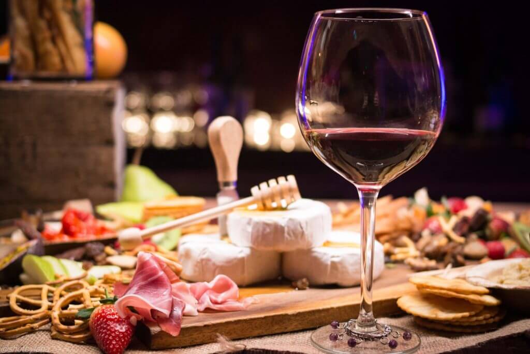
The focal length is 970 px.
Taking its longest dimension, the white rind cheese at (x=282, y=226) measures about 8.0 cm.
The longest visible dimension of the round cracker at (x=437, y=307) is 5.9 cm.
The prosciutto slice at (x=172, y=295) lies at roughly 68.6 cm from the camera.
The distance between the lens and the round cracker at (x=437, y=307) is 68.9 cm.
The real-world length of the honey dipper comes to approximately 14.8 cm.
